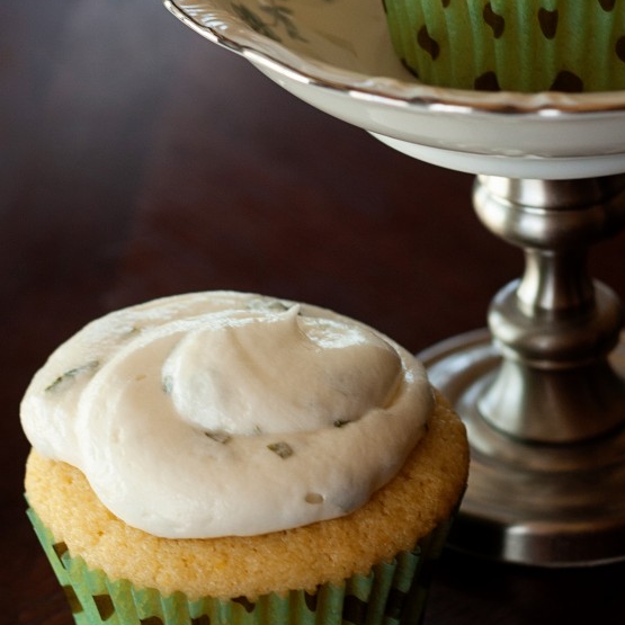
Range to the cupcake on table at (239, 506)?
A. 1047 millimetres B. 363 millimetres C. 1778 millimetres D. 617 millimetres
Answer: B
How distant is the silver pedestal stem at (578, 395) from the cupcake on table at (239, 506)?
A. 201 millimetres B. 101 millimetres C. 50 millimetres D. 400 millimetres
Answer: B
